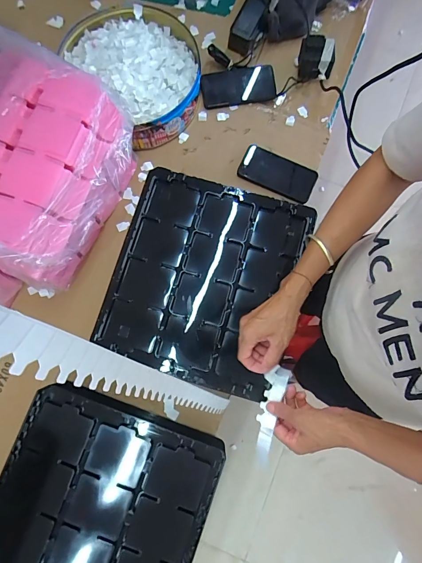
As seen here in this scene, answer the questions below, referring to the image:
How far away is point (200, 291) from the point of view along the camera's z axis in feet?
2.05

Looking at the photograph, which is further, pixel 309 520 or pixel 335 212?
pixel 309 520

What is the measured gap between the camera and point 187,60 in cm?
74.1

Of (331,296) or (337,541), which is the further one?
(337,541)

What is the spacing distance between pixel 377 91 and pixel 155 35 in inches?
51.82

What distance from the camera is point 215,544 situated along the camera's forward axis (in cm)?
124.7

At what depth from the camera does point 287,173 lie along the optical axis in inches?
28.98

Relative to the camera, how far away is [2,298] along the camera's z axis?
0.63 meters

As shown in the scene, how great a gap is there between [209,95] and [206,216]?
0.31 metres

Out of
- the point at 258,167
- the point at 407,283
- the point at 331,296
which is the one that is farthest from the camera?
the point at 258,167

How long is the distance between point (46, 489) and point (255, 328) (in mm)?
436

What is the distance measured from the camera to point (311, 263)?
48.5 centimetres

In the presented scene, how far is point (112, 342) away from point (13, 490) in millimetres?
283

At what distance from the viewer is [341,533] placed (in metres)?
1.25

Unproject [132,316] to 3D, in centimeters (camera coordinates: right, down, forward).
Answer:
(-14.4, 6.5, 61.1)

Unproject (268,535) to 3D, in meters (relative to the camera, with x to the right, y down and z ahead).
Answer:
(0.217, 0.951, 1.249)

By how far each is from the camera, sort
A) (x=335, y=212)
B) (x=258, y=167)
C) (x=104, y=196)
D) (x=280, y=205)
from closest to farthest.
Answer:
(x=335, y=212), (x=104, y=196), (x=280, y=205), (x=258, y=167)

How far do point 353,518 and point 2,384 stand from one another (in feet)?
4.36

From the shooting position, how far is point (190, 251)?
636 mm

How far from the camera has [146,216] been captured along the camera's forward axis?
0.64 meters

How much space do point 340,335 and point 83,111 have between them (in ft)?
1.80

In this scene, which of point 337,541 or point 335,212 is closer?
point 335,212

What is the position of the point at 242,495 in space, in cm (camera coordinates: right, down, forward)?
(11.9, 81.2, 126.5)
